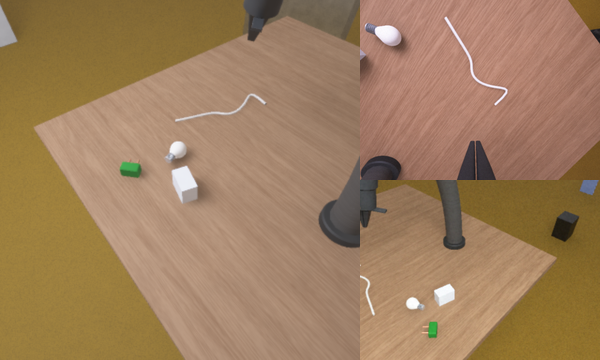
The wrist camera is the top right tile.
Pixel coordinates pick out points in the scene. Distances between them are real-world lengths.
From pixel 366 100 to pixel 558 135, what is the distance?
0.559 meters

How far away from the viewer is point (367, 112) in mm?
280

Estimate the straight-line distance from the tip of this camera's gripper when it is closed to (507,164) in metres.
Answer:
0.376

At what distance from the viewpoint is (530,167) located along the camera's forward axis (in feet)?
1.471

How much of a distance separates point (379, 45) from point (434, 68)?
0.376 ft

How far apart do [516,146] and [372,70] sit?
44.2 centimetres

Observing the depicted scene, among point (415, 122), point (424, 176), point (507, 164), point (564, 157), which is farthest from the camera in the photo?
point (564, 157)

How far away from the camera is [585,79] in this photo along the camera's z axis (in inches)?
14.77

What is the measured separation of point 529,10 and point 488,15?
0.096 metres

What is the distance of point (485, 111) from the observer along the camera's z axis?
34.2cm

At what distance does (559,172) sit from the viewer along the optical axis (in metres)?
0.490

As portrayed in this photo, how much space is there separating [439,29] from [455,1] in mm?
63

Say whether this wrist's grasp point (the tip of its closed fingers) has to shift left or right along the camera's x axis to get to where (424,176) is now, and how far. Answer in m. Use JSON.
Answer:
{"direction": "left", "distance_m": 0.164}

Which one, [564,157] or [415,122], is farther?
[564,157]

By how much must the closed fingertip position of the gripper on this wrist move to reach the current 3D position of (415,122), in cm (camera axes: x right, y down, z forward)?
(-16.4, 3.3, 19.6)

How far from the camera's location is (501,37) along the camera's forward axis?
0.290 m

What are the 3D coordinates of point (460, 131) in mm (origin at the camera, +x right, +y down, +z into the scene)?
(-57, 116, 346)

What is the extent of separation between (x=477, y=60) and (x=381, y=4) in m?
0.213

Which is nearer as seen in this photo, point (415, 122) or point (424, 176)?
point (415, 122)

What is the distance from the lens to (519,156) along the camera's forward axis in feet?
1.379

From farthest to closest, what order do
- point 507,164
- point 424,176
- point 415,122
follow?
point 507,164
point 424,176
point 415,122

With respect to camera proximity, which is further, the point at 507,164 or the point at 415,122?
the point at 507,164

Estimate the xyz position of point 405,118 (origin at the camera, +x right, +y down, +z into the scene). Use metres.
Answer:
(-0.188, 0.073, 0.304)

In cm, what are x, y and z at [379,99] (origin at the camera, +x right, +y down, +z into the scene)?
(-23.4, 2.1, 27.7)

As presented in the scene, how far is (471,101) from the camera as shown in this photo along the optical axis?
324mm

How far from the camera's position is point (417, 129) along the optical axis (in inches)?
12.55
